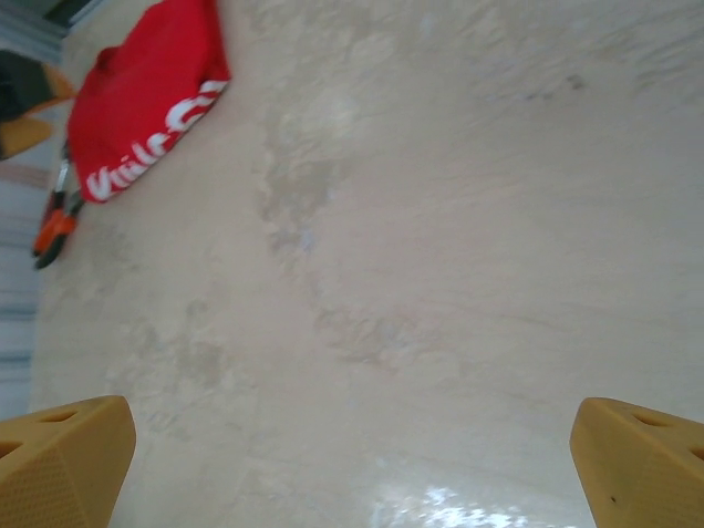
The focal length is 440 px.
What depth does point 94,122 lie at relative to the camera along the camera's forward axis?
53.0 centimetres

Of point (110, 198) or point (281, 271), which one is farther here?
point (110, 198)

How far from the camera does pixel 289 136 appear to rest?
381 millimetres

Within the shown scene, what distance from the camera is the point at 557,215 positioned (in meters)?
0.250

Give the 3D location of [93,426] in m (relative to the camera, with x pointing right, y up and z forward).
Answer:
(-0.049, -0.031, 0.082)

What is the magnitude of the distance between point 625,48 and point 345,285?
0.225 m

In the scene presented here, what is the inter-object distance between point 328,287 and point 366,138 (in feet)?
0.386

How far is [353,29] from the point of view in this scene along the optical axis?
0.352 metres

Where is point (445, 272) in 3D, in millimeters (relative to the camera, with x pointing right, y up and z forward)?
(61, -6, 285)

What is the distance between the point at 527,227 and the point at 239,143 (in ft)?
0.928

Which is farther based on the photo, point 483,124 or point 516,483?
point 483,124

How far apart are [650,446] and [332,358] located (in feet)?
0.880

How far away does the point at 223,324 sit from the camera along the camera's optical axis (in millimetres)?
404

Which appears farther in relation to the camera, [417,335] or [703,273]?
[417,335]

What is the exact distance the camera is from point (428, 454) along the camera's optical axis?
0.277 m

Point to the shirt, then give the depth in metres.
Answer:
[141,103], 0.478 metres

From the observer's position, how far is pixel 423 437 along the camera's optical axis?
28.1 centimetres

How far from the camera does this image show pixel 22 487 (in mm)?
65
